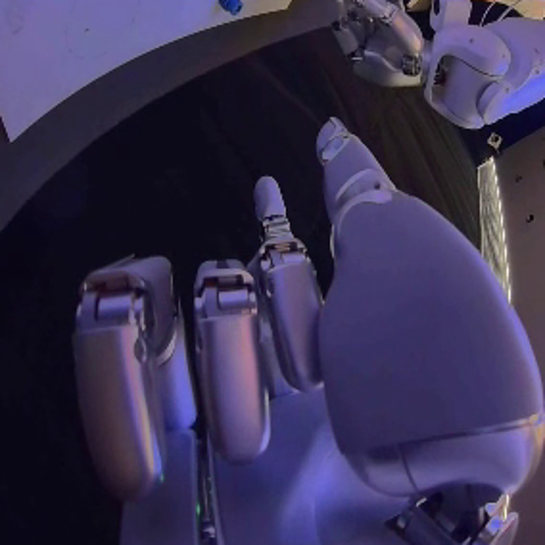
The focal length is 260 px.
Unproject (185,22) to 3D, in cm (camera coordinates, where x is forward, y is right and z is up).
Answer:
(22.2, -10.6, 20.5)

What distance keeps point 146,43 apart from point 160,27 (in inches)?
0.70

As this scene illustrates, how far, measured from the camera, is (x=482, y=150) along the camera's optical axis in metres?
2.050

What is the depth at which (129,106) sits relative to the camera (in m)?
0.276

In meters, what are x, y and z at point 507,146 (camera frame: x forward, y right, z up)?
(1.821, 2.439, 1.040)

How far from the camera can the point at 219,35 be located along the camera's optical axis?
303 millimetres

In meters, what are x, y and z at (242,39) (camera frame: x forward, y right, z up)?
(0.351, -0.063, 0.293)

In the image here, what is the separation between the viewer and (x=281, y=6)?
1.050 feet

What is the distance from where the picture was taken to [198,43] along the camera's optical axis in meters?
0.284

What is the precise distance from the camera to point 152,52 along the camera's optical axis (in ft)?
0.778

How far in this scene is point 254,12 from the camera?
293mm

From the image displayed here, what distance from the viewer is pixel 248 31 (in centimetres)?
34.2

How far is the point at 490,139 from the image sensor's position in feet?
6.318
